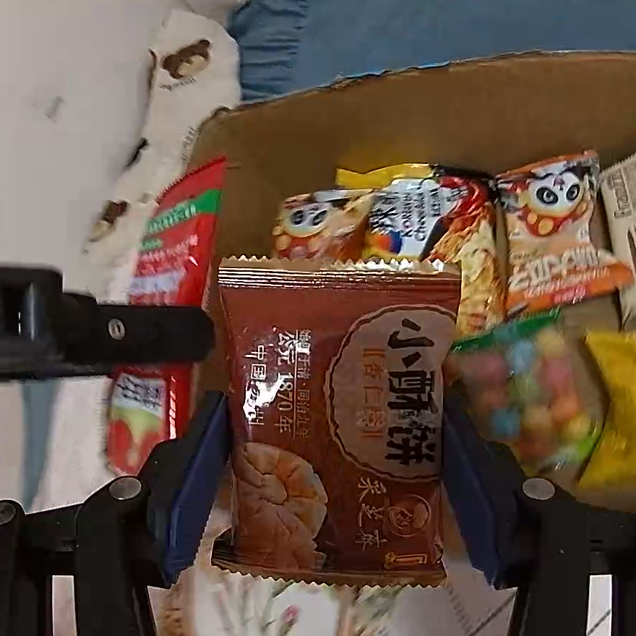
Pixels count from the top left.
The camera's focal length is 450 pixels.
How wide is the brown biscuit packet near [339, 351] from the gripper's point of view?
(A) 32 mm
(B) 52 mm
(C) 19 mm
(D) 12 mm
(B) 52 mm
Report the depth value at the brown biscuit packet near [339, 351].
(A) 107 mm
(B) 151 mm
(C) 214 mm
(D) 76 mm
(A) 107 mm
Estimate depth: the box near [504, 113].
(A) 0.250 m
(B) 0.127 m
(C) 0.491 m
(A) 0.250 m
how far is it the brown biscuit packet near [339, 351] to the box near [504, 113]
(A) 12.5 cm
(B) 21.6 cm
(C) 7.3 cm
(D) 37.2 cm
(B) 21.6 cm
